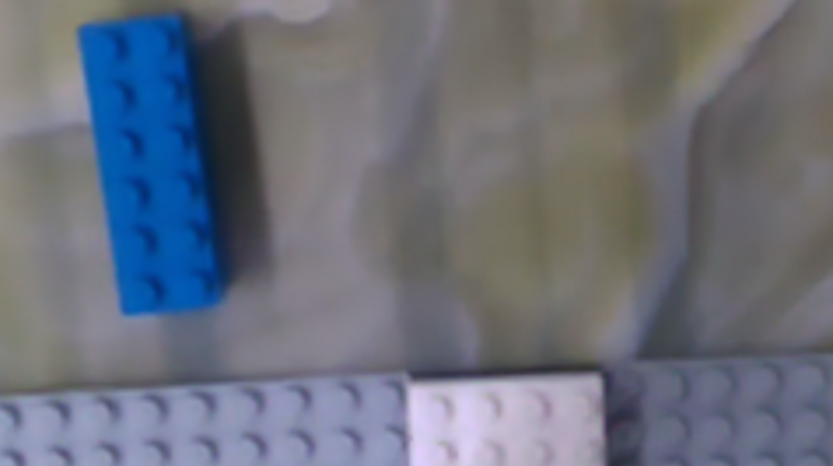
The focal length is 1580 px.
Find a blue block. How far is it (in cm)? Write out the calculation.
Location: (159, 190)
Opposite edges: (131, 23), (175, 310)
Size in the image = sqrt((175 - 131)**2 + (310 - 23)**2) = 290 px
Actual size ~ 4.7 cm
Distance from the camera = focal length * actual size / size in the image = 1580 * 4.7 / 290 = 25.6 cm
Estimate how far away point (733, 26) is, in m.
0.26
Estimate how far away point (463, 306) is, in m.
0.27
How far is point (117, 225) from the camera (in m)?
0.25
